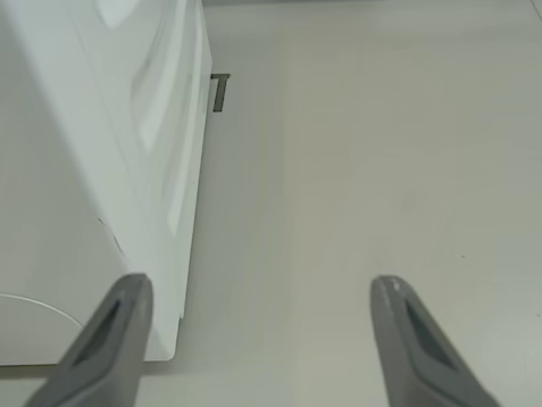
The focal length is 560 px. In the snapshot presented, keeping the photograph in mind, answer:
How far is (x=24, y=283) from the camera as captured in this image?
1.114ft

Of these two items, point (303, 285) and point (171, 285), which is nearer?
point (171, 285)

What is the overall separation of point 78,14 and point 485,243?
0.410 meters

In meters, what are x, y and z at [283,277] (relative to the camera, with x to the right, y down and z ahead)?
(0.011, 0.069, 0.508)

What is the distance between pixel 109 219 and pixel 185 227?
0.187 metres

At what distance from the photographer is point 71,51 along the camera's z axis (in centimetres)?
25.8

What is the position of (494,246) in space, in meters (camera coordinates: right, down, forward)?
(0.206, 0.040, 0.526)

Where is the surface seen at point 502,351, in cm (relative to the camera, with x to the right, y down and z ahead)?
(18.6, 12.0, 45.1)

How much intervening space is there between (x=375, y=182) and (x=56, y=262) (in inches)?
14.07

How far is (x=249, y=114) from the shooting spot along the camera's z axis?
674mm

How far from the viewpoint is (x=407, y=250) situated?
1.726 ft

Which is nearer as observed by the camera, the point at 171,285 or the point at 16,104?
the point at 16,104

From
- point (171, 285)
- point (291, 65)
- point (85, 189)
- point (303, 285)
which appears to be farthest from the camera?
point (291, 65)

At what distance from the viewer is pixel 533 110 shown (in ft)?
2.146

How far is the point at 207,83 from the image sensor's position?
67.3 centimetres

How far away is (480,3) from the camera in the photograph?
820mm

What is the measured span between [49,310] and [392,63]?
537mm

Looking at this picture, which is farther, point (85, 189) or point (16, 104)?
point (85, 189)

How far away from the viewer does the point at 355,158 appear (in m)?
0.613

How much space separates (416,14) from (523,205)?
368 mm

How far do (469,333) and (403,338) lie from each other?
1.349 ft

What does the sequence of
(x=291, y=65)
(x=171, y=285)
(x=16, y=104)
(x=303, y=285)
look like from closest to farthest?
(x=16, y=104), (x=171, y=285), (x=303, y=285), (x=291, y=65)

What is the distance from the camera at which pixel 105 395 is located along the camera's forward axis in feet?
0.246
